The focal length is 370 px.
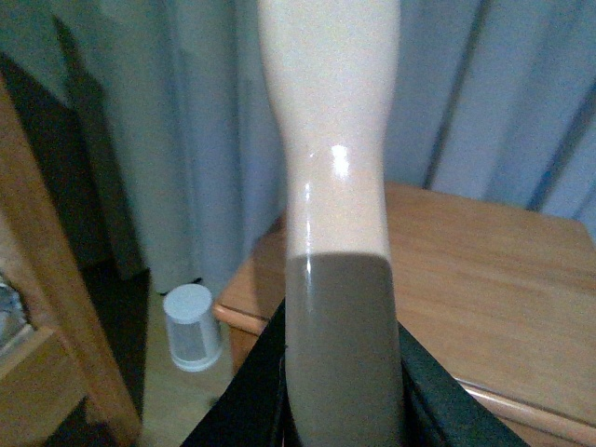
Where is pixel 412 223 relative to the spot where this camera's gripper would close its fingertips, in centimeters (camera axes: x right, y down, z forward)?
(16.5, -2.9, 46.2)

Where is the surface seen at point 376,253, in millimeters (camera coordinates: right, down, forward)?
(16, 5, 77)

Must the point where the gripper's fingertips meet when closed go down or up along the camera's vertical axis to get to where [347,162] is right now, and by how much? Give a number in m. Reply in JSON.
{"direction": "up", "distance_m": 0.037}

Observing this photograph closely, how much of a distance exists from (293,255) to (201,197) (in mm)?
770

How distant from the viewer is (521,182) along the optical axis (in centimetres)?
61.8

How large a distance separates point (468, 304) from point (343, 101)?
0.409 meters

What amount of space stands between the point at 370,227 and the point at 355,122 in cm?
2.6

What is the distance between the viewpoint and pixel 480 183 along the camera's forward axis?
62.5 cm

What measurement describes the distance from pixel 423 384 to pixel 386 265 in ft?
0.077

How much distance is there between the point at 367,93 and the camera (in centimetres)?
9.0

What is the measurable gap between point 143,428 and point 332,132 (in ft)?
2.396

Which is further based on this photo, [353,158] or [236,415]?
[353,158]

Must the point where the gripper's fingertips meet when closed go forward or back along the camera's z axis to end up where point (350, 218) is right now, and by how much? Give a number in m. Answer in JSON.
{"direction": "back", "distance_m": 0.021}

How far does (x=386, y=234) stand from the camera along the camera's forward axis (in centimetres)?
8.3

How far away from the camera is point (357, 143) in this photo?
3.41 inches

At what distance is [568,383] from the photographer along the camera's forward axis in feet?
1.155

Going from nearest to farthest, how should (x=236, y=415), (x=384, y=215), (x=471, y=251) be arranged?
(x=236, y=415), (x=384, y=215), (x=471, y=251)

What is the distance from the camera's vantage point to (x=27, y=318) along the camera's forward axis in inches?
16.18

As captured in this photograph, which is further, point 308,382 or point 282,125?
point 282,125

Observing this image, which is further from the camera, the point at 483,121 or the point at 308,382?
the point at 483,121

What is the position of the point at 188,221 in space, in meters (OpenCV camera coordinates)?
(-0.264, -0.017, 0.893)

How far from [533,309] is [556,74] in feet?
1.100

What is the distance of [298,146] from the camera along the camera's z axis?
8.8 cm

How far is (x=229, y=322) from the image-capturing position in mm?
436

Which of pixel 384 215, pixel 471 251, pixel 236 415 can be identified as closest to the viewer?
pixel 236 415

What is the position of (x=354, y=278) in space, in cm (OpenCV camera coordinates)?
(1.1, 1.0, 7.4)

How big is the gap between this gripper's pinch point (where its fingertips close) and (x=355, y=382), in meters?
0.033
